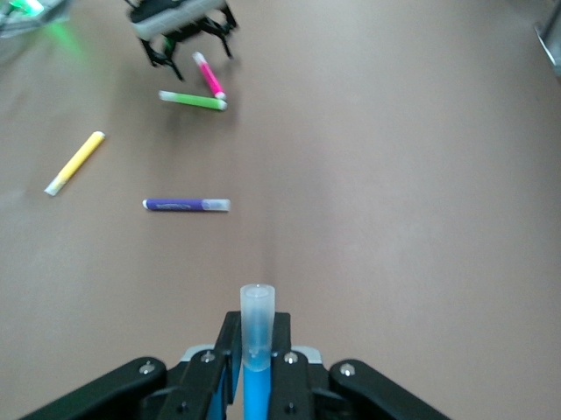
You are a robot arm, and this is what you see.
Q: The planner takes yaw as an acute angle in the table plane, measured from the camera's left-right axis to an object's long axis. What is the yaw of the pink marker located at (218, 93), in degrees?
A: 64°.
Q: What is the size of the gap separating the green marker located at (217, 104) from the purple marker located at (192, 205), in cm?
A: 16.7 centimeters.
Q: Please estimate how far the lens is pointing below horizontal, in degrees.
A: 60°.
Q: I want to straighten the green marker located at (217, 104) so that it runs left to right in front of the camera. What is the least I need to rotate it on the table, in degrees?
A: 24°.
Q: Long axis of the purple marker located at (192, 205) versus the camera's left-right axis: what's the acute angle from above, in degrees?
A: 7°.
